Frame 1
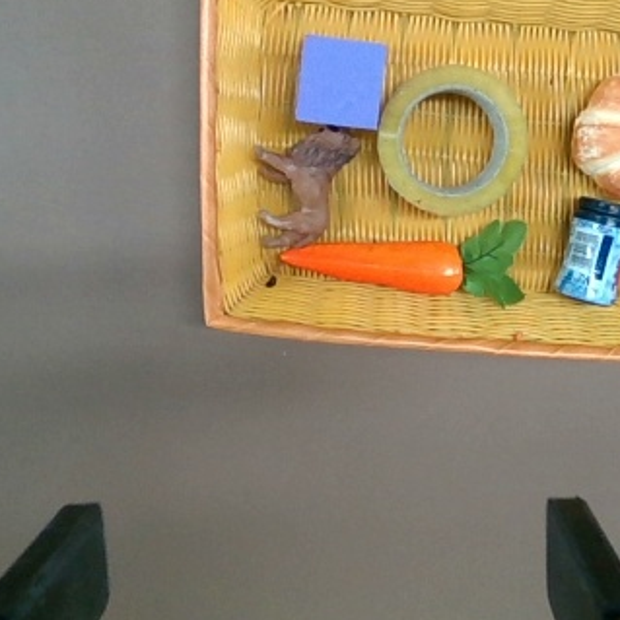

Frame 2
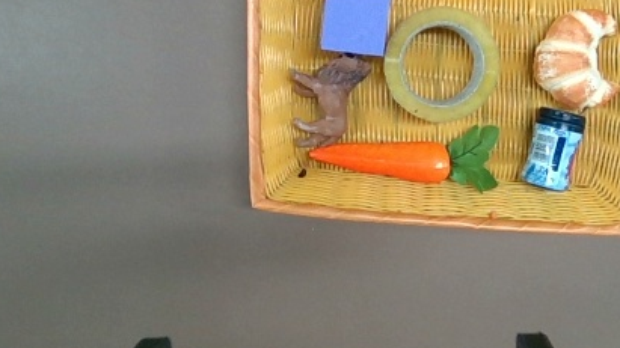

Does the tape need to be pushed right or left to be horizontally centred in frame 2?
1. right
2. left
2
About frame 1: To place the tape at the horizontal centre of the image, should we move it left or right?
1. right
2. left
2
